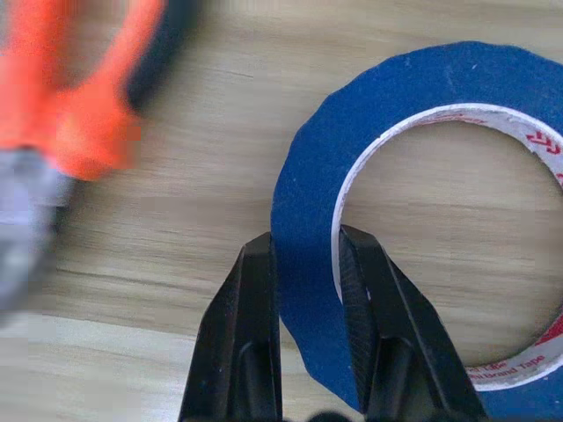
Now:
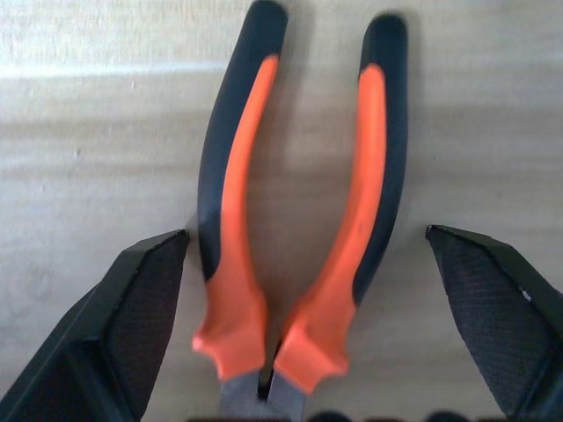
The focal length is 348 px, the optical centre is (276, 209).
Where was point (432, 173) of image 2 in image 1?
[253, 44]
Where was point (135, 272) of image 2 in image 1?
on the gripper
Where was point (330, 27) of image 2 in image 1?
out of view
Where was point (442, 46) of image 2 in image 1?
out of view
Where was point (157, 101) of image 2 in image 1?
out of view
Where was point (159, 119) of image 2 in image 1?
out of view
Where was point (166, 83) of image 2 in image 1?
out of view
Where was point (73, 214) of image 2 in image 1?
out of view
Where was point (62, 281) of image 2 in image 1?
out of view
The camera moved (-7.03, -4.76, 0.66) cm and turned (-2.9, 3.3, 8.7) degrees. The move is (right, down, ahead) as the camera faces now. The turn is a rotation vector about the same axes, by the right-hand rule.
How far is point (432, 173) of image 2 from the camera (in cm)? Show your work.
Match in image 1: (253, 44)
Lens distortion: small
Without the rotation = (253, 44) rotated by (2.9, -3.3, -8.7) degrees = (205, 28)
Parallax in x = 205 - 432 = -227 px
Pixels from centre = 205 - 276 = -71 px
Depth = (focal length * move right - pixels from centre * move ahead) / parallax = (348 * (-7.03) - (-71) * 0.66) / (-227) = (-2446.44 - (-46.86)) / (-227) = -2399.58 / (-227) = 10.6 cm
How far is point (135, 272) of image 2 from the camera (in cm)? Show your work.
Match in image 1: it moves with the camera, so can't triangulate
Depth by eye: about 7.2 cm
